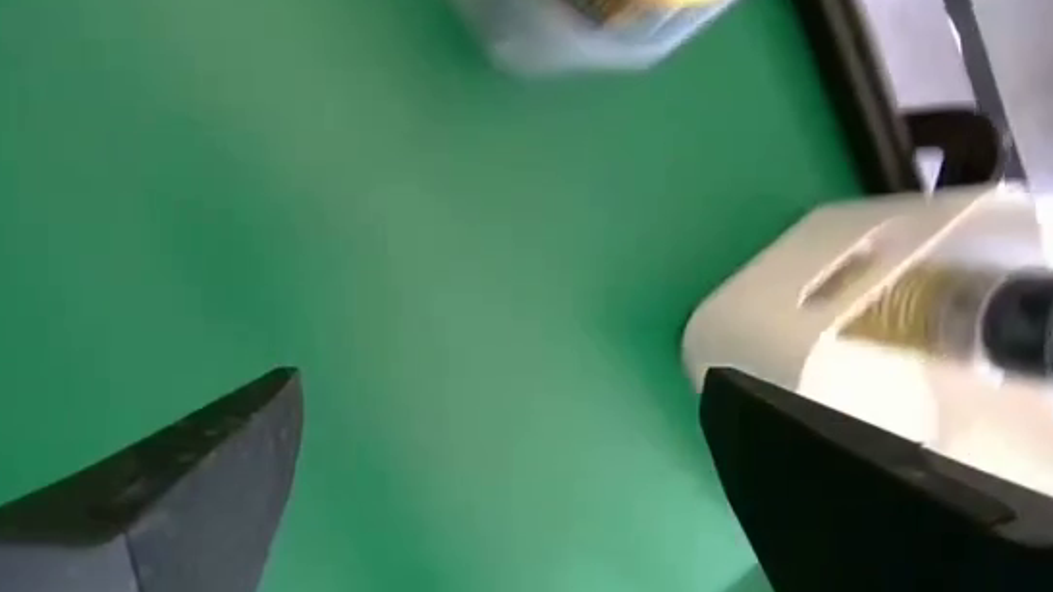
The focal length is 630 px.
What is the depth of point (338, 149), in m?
0.26
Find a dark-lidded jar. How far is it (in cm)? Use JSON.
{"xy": [1028, 313], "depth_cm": 25.0}
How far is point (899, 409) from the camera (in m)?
0.36
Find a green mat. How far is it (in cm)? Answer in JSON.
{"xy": [498, 508], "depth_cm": 30.4}
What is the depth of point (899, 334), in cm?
28.2
